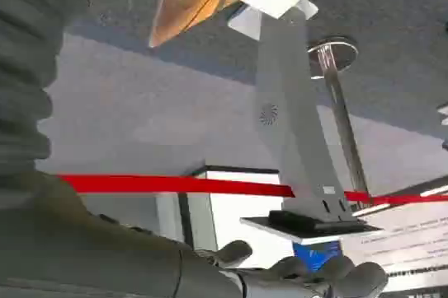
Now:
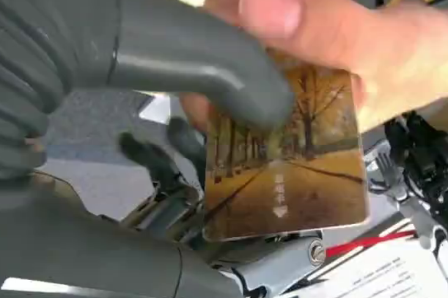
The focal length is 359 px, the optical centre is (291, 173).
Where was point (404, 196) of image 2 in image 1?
out of view
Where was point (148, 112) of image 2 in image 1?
[238, 22]
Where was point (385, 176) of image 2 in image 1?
out of view
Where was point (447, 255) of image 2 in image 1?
out of view
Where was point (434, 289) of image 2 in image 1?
out of view
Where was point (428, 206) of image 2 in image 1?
out of view
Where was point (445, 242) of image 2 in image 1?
out of view
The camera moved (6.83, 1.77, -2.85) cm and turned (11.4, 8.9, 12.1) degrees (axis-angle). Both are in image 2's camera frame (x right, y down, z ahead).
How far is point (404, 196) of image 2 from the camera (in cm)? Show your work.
In image 1: out of view, so can't triangulate
Estimated depth ≈ 174.0 cm
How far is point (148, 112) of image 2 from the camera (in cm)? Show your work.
In image 1: (238, 22)
Lens distortion: small
Without the rotation = (238, 22) rotated by (-11.4, -8.9, -12.1) degrees = (161, 116)
Disparity in x = 161 - 148 = 13 px
Pixels from centre = 161 - 291 = -130 px
Depth = (focal length * move right - pixels from centre * move ahead) / disparity = (359 * 6.83 - (-130) * (-2.85)) / 13 = (2451.97 - 370.5) / 13 = 2081.47 / 13 = 160.1 cm
